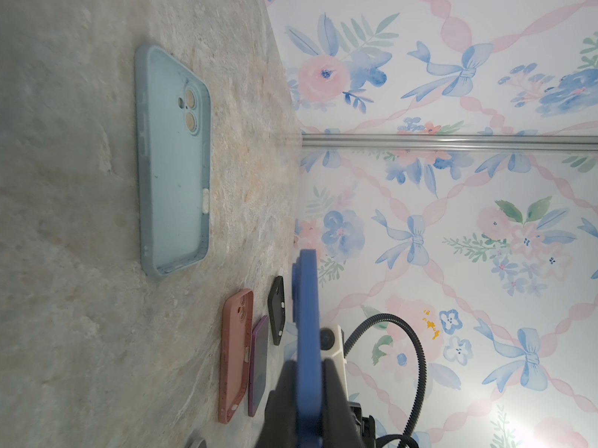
Give an estimate of the distance between the pink case at x=235, y=357 and the purple phone at x=259, y=364.
Answer:
About 11.6 centimetres
Which is the far one, the pink case at x=235, y=357 or the purple phone at x=259, y=364?
Answer:
The purple phone
Compute the depth of pixel x=573, y=363 in camera coordinates.
Answer:
About 60.3 centimetres
What's the distance to pixel x=24, y=28 from the camera position?
Answer:
About 11.3 centimetres
Which is further into the scene, pixel x=351, y=193 or pixel x=266, y=40?
Answer:
Pixel x=351, y=193
Say the depth of pixel x=466, y=93.
Answer:
About 58.9 centimetres
Along the viewing direction, how far away is pixel x=414, y=157?
Answer:
About 78.4 centimetres
Let me know the depth of pixel x=236, y=331.
Answer:
About 34.1 centimetres
